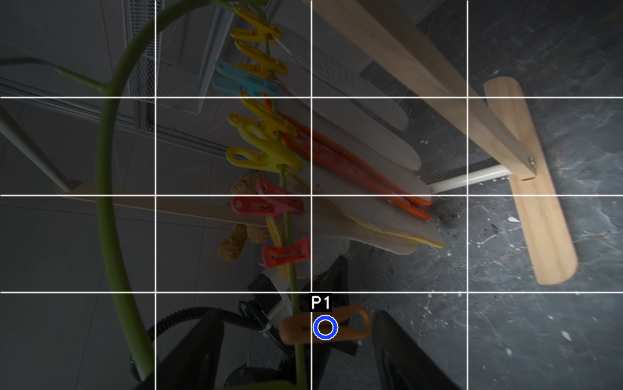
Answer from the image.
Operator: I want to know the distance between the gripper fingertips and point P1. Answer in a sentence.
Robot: The gap from the gripper tips to point P1 is around 2.1 in.
